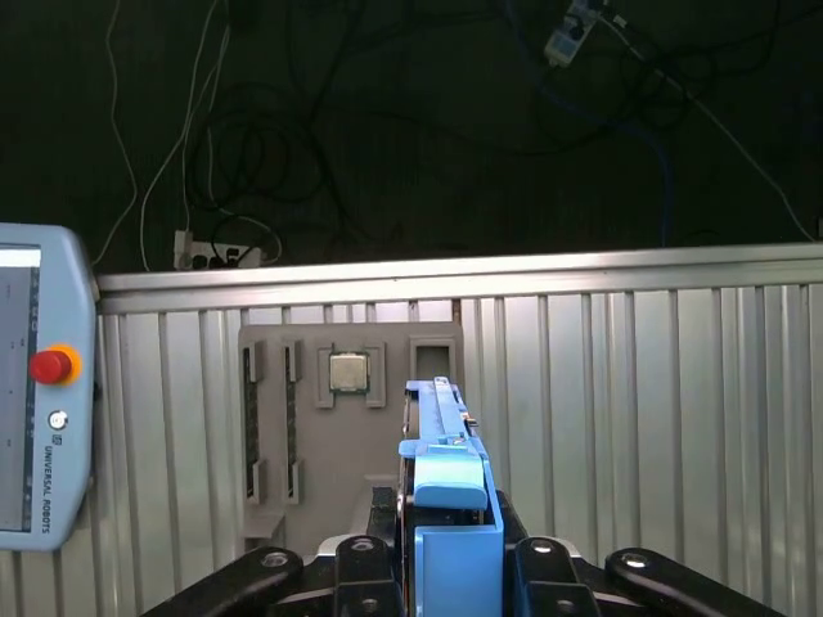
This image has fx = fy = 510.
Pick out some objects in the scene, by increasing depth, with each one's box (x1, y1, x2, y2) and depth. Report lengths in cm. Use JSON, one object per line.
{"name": "square metal chip", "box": [329, 352, 369, 392], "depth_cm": 45.4}
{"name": "white power strip", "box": [544, 0, 608, 68], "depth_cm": 127.2}
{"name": "white power strip", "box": [174, 230, 264, 271], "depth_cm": 127.7}

